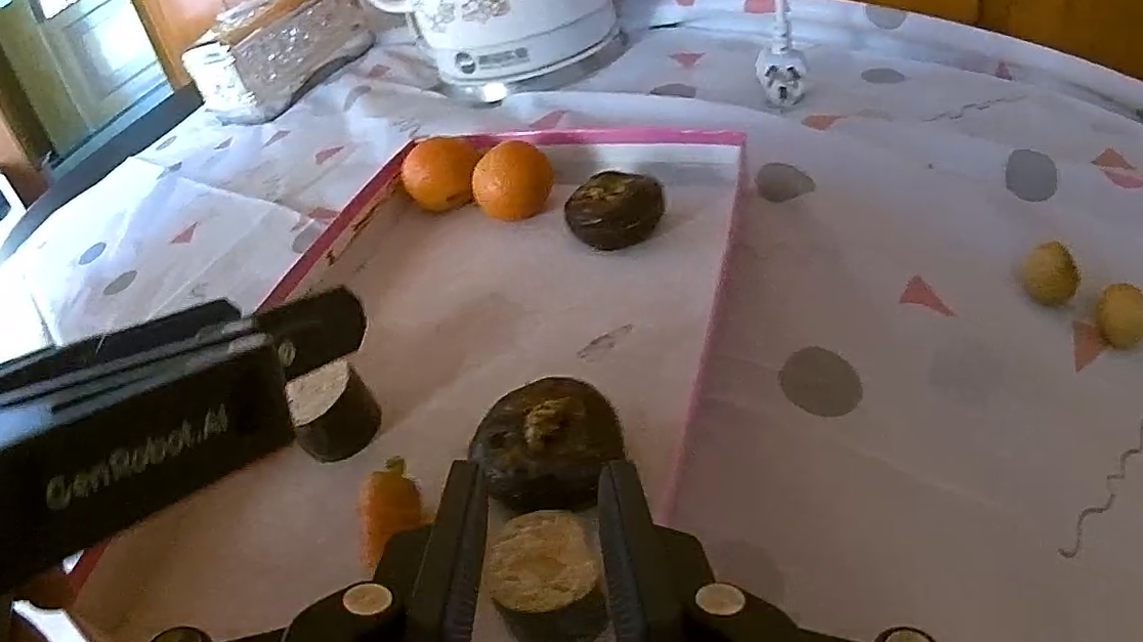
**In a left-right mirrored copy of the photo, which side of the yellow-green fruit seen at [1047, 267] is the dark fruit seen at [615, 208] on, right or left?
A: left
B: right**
B: right

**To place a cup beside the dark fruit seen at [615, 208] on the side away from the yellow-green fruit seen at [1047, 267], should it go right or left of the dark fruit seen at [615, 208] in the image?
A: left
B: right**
A: left

